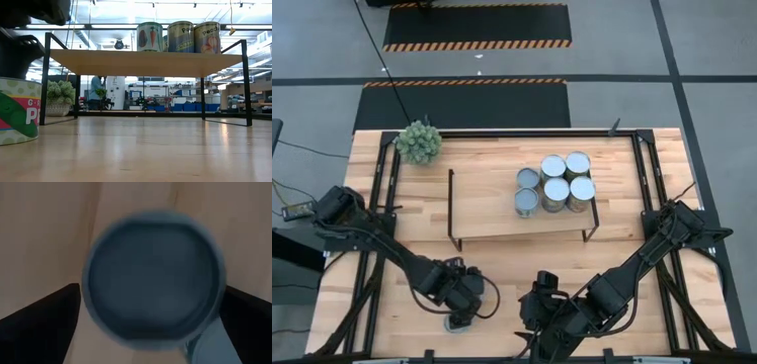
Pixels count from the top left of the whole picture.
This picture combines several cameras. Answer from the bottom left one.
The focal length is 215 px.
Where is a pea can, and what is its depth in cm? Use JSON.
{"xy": [151, 276], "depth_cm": 9.9}
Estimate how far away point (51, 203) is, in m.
0.132
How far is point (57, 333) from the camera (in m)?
0.080
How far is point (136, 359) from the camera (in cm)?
15.0
